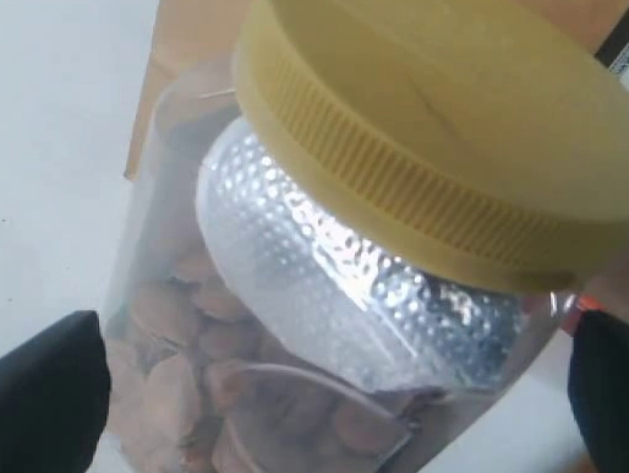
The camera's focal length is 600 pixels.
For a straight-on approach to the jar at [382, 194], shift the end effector 0.2 in to the right and 1.6 in up.
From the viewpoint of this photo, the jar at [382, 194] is 3.6 in away.
